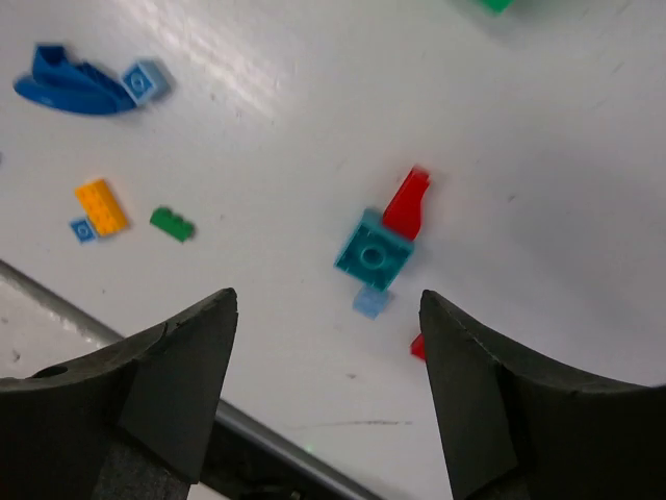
(1) With the camera held level facing south, which way from centre lies the orange plate located at <101, 204>, east or west?
Solution: east
(2) Moving the green plate located at <172, 223> the least distance sideways to touch a side border, which border, right or left, would it touch?
Solution: left
